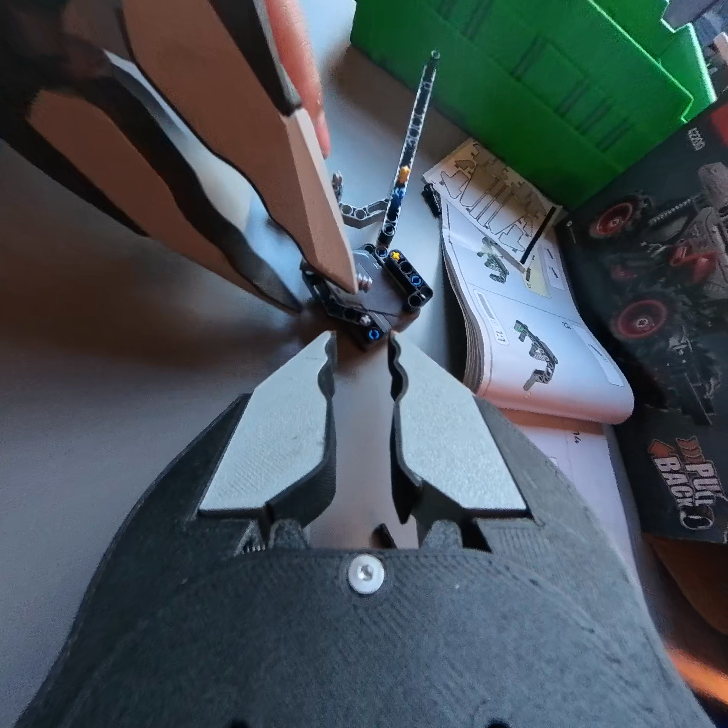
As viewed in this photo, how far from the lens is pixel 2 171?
0.134m

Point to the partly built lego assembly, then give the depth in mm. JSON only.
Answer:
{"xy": [378, 295], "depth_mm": 166}

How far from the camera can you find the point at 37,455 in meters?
0.110

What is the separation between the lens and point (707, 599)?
19.0 centimetres

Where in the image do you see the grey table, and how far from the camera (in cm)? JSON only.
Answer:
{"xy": [79, 374], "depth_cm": 12.2}

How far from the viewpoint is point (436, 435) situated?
0.081m

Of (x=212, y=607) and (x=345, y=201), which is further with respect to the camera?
(x=345, y=201)

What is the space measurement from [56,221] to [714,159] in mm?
365

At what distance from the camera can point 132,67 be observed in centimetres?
17.0

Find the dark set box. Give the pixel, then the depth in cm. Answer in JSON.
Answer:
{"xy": [669, 275], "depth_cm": 20.5}

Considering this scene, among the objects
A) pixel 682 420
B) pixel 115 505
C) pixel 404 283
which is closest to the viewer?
pixel 115 505

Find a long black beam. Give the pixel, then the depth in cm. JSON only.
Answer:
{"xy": [413, 126], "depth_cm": 16.7}

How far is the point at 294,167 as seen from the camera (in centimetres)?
9.2

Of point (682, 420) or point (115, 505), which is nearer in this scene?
point (115, 505)

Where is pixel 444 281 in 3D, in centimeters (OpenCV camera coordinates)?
(5.6, -5.8, 21.3)

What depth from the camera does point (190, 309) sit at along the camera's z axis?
0.145 m

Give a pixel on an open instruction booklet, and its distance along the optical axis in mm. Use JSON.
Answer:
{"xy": [532, 315], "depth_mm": 212}

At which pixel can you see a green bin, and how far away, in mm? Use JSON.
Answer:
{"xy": [512, 59], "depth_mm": 228}

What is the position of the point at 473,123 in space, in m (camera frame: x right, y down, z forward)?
(0.098, -0.216, 0.274)

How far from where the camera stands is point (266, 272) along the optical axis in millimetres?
135

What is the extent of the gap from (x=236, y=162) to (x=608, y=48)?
27.6 centimetres

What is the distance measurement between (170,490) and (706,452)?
272mm

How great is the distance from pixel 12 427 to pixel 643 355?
1.119ft
